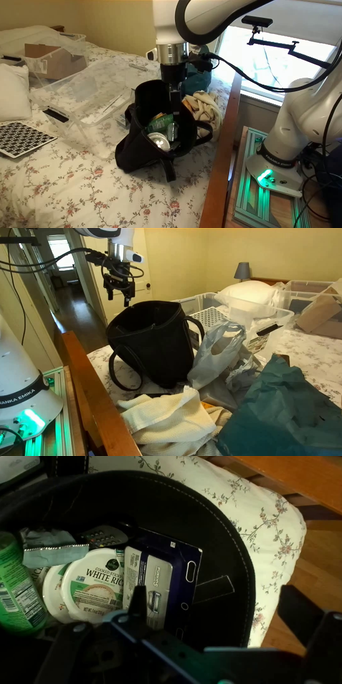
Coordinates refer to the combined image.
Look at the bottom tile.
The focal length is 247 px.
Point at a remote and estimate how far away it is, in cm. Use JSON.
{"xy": [104, 536], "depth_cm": 36.5}
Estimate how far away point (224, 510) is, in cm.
49.1
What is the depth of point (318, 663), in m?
0.078
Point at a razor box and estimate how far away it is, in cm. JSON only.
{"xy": [153, 590], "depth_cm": 36.0}
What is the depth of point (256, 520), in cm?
51.4
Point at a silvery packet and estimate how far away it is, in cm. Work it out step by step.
Position in the image: (55, 552)
Edges: (55, 529), (56, 565)
Span in the image = √((56 − 55)² + (565 − 529)²) = 36 px
True span ≈ 5.4 cm
Distance from the camera = focal length × true span / span in the image = 247 × 5.4 / 36 = 37.1 cm
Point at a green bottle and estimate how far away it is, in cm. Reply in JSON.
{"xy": [8, 593], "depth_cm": 33.2}
